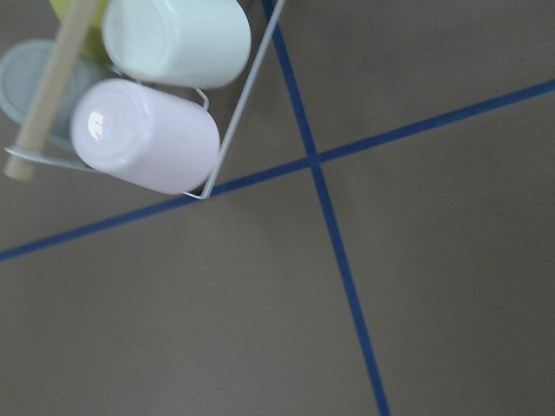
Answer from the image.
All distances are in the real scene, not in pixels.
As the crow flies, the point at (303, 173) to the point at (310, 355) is 16.9 cm.
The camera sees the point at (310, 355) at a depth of 37.4 cm.
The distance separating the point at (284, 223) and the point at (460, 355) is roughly 20.7 cm.
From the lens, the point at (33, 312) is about 36.6 cm away.
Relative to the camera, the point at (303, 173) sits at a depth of 37.0 cm.
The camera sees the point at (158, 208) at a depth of 36.6 cm.
